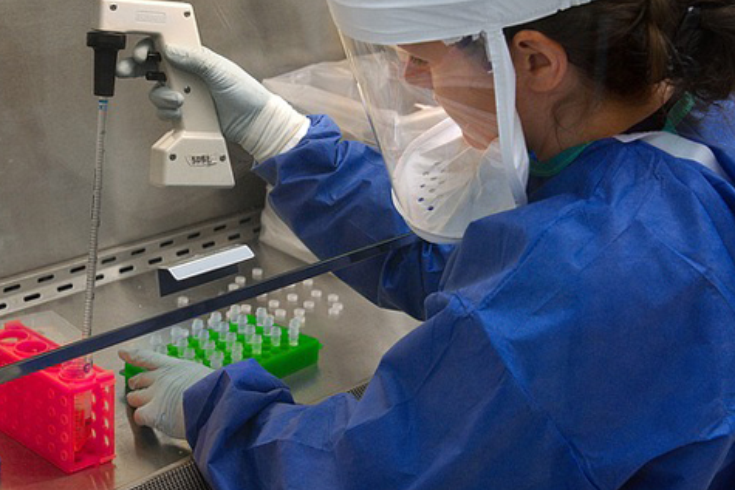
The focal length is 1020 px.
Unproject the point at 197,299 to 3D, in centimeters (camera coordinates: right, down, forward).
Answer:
(-21, 7, 129)

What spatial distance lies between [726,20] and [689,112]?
0.18m

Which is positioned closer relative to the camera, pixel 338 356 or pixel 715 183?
pixel 715 183

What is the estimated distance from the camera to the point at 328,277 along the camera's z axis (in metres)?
1.65

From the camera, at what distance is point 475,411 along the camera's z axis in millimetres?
1127

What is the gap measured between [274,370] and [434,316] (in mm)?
551

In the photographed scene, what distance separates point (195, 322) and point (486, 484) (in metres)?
0.62

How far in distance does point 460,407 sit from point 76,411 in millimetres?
545

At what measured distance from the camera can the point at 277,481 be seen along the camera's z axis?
1.27 meters

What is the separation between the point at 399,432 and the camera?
119 cm

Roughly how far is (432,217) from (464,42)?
0.31 m

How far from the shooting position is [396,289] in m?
1.65

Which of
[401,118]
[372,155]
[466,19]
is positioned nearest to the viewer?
[466,19]

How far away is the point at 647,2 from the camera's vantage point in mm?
1173

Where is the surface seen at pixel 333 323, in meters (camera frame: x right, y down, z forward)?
(-0.06, 0.14, 1.78)

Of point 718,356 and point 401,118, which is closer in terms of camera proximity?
point 718,356

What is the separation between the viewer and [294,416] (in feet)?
4.36

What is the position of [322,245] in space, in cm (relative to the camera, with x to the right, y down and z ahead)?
(-7, 0, 152)

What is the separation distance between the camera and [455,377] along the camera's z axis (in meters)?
1.15

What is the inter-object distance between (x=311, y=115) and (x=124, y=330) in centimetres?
55

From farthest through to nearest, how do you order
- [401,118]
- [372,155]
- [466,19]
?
1. [372,155]
2. [401,118]
3. [466,19]

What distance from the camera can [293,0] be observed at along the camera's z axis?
171 cm

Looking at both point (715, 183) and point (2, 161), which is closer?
point (715, 183)
